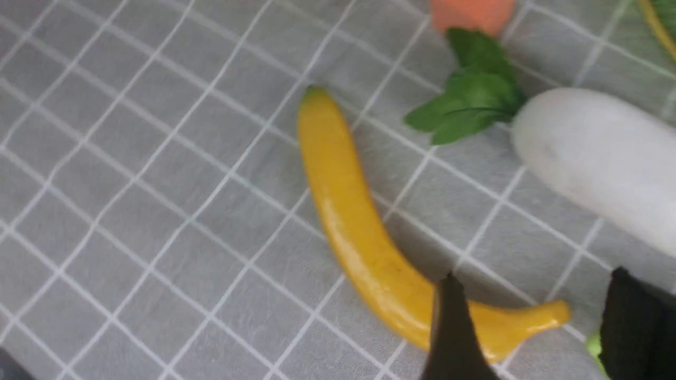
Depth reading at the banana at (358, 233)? The estimated depth of the banana at (358, 233) from the camera is 25.7 centimeters.
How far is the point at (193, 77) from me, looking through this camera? The z-distance from the camera to the point at (193, 77) is 33.6 centimeters.
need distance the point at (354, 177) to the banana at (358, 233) The straight-line distance between the point at (354, 177) and the banana at (358, 233) is 3.2 centimeters.
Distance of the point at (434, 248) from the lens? In camera coordinates, the point at (434, 248) has a depth of 28.2 centimeters.
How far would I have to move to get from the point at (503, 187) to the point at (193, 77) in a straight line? The 3D distance between the point at (503, 187) and the point at (193, 77) comes to 22.1 centimeters.
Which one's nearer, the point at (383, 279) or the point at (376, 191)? From the camera's viewpoint, the closer of the point at (383, 279) and the point at (376, 191) is the point at (383, 279).
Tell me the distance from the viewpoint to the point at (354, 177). The point at (354, 177) has a depth from the camera of 26.7 centimeters.
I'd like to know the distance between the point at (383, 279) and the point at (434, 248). The point at (383, 279) and the point at (434, 248) sit about 4.9 centimeters from each other.
